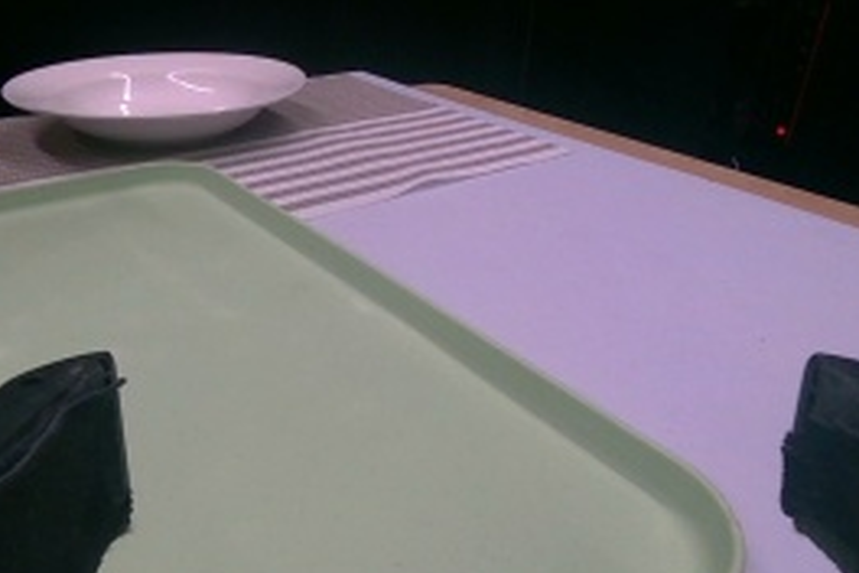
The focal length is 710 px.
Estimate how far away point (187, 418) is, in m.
0.233
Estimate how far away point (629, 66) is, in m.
1.571
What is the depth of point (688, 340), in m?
0.290
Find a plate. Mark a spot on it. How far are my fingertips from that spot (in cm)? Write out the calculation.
Where the fingertips would meet: pixel (448, 372), depth ≈ 11.2 cm
Plate: pixel (154, 92), depth ≈ 57.3 cm
Ahead = object depth - fingertip depth = 57.3 - 11.2 = 46.1 cm
Right of the fingertips ≈ -20.2 cm
Down from the fingertips ≈ -20.0 cm
Straight-line distance = sqrt(ahead^2 + right^2 + down^2) = sqrt(46.1^2 + (-20.2)^2 + (-20.0)^2) = 54.2 cm
